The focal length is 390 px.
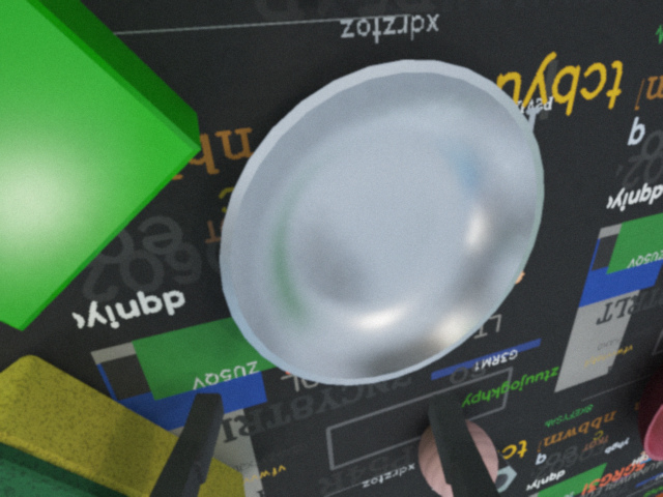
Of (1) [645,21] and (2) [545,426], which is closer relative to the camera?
(1) [645,21]

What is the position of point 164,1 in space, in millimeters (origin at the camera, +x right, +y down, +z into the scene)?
(-43, -64, 102)

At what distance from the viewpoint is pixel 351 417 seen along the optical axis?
0.197m

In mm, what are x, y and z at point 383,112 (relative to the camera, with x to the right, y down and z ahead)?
(16, -43, 124)

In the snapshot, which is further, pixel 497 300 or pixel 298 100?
pixel 497 300

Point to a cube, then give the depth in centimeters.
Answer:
[75, 146], 6.6 centimeters

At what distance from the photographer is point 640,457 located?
0.339 m

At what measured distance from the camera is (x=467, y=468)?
0.113 m

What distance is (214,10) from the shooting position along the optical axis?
106 millimetres

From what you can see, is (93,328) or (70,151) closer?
(70,151)

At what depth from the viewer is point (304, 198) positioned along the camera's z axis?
133mm

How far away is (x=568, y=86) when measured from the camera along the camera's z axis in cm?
15.2

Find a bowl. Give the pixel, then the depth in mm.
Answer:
(381, 222), 147 mm

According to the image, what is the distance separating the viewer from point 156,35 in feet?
0.343

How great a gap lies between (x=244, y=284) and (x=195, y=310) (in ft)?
0.101

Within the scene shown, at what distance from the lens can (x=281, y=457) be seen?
0.193 meters

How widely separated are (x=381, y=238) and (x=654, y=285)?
0.623ft

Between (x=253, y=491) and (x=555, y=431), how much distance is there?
20.8 cm

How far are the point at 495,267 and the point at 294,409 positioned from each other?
110 mm
